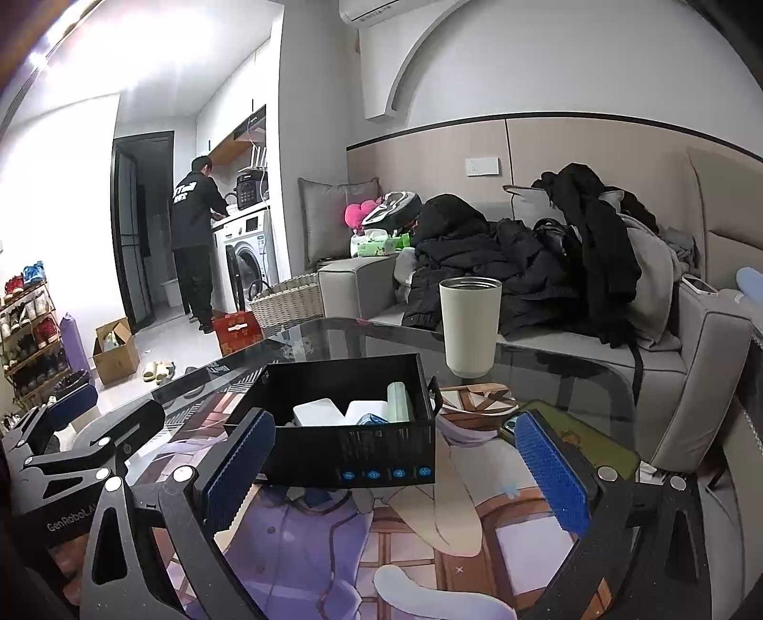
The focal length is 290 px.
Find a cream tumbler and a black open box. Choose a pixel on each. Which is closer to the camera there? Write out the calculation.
Cream tumbler: pixel (470, 327), depth ≈ 35.8 cm
Black open box: pixel (363, 449), depth ≈ 20.7 cm
Comparison: 20.7 < 35.8
Closer: black open box
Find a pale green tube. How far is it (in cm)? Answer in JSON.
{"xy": [398, 401], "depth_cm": 26.1}
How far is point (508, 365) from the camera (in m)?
0.415
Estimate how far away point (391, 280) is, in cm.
104.7
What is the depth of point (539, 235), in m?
0.777
